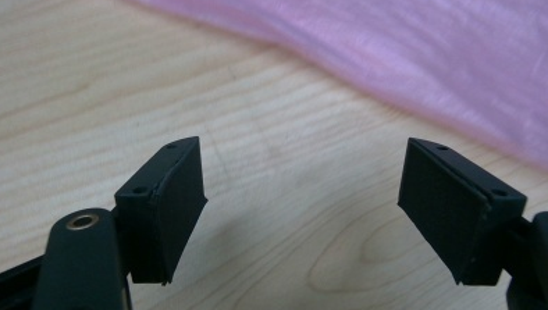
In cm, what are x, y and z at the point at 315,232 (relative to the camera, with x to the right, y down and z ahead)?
(1.6, 3.0, 11.6)

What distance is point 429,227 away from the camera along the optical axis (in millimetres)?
87

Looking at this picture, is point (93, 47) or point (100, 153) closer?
point (100, 153)

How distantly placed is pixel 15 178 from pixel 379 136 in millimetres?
159

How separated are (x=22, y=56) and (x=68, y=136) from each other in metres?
0.069

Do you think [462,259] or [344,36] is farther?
[344,36]

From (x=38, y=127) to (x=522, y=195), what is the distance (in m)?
0.184

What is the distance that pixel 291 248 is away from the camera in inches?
4.46

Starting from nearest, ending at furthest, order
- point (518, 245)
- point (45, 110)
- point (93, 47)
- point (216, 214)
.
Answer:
point (518, 245) → point (216, 214) → point (45, 110) → point (93, 47)

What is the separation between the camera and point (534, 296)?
6.2cm

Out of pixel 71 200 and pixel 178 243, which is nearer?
pixel 178 243

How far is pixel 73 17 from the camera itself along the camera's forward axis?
0.182 m

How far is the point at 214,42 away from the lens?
17.0 cm

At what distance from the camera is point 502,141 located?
0.135 metres

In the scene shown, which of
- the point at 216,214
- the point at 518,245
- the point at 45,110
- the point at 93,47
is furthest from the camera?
the point at 93,47

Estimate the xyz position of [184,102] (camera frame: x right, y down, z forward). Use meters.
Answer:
(-0.044, -0.026, 0.149)

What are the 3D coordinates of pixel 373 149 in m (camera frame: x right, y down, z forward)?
(0.044, -0.002, 0.134)

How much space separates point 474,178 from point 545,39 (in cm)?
16.0

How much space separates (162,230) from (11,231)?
8.9 centimetres

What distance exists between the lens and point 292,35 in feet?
0.561

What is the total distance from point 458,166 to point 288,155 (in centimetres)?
6.9

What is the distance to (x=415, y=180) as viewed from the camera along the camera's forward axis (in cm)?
9.4

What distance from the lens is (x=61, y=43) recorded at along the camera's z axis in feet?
0.560
